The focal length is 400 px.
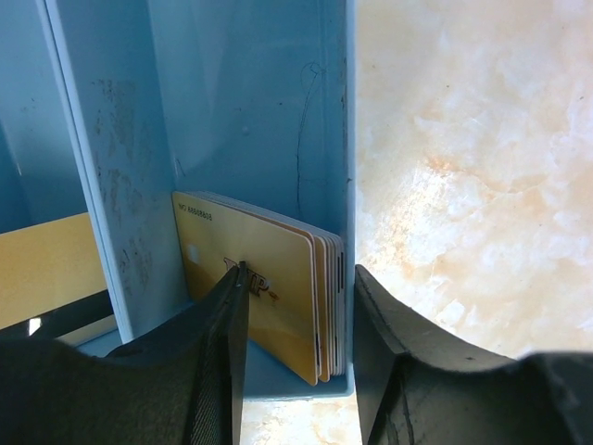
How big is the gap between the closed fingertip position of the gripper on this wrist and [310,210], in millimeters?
56

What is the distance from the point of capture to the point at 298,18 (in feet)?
0.546

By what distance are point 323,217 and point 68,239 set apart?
0.112m

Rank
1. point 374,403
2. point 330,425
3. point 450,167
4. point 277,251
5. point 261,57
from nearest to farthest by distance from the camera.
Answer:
point 374,403
point 277,251
point 261,57
point 450,167
point 330,425

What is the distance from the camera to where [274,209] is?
0.648ft

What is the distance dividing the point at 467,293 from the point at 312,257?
14.2 centimetres

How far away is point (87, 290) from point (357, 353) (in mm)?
110

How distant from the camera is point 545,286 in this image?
0.226m

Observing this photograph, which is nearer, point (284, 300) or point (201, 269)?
point (284, 300)

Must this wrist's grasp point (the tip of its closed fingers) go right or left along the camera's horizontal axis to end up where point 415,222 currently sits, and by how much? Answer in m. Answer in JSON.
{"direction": "right", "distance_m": 0.060}

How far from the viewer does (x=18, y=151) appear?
0.181m

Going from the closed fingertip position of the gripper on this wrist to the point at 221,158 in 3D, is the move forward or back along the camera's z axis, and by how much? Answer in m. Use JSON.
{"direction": "forward", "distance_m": 0.037}

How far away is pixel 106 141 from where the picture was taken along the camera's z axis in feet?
0.413

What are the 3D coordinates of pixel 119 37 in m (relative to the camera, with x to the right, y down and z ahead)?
(-0.062, -0.065, 0.140)

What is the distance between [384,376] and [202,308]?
4.7 centimetres

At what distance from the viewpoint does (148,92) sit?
16.3 cm

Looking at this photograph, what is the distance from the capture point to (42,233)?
149mm

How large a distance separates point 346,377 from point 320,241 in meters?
0.056

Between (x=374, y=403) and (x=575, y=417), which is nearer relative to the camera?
(x=575, y=417)

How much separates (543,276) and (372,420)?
0.177 m

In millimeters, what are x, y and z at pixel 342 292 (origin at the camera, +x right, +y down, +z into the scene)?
(15, 23, 131)

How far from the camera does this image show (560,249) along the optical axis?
0.217m

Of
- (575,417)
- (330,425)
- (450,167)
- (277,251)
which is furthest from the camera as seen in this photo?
(330,425)

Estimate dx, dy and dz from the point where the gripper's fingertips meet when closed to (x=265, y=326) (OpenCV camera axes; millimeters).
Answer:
(-13, 20, 4)

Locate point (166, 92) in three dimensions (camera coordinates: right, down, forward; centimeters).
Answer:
(-5.7, -5.7, 17.5)

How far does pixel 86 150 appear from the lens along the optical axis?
116 millimetres

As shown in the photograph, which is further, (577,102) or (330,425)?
(330,425)
